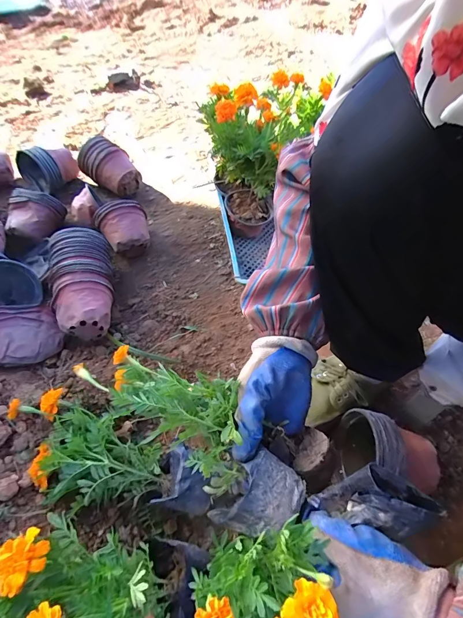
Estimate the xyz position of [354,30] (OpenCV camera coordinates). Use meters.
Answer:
(0.518, -1.168, 1.372)

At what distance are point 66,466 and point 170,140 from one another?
0.865 m

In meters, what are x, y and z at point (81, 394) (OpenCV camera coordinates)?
(-0.207, 0.118, 0.451)

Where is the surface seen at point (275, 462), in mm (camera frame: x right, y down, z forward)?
(38, 134, 284)

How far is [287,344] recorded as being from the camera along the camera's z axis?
0.327 meters

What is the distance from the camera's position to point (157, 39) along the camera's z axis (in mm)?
1302

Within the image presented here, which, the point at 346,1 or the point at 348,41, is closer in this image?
the point at 348,41

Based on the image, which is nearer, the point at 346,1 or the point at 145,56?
the point at 145,56

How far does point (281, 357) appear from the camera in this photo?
0.322 m

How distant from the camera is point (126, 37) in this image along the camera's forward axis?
130.1 centimetres

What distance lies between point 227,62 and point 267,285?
1201 mm

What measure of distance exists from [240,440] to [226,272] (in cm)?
43.1

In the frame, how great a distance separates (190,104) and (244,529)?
1125 mm

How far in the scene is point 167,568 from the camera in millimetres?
357

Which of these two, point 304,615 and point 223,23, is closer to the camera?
point 304,615

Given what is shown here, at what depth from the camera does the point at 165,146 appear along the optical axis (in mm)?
919

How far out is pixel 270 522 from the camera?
255 millimetres

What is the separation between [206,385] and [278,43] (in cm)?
145.3

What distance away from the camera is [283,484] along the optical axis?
0.880ft

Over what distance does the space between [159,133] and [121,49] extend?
0.607m

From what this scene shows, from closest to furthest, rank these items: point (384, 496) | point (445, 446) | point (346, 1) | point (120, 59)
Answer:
point (384, 496) < point (445, 446) < point (120, 59) < point (346, 1)

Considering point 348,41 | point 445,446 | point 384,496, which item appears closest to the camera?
point 384,496

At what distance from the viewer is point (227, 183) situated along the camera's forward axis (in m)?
0.682
